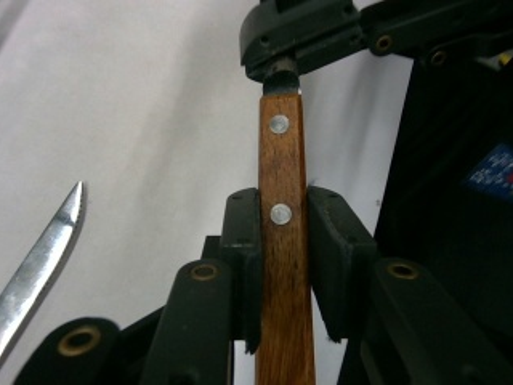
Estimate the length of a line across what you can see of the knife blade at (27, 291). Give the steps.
Actual span ≈ 1.7 cm
Endpoints: (10, 281), (41, 300)
Span in pixels = √((41 - 10)² + (300 - 281)²) = 36 px
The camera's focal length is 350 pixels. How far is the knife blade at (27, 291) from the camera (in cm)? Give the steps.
Depth = focal length · actual span / span in pixels = 350 · 1.7 / 36 = 16.5 cm
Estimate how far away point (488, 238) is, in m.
0.220
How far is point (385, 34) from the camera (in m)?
0.115
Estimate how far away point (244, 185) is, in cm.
18.3
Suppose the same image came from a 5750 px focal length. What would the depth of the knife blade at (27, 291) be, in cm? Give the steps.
Depth = focal length · actual span / span in pixels = 5750 · 1.7 / 36 = 271.5 cm
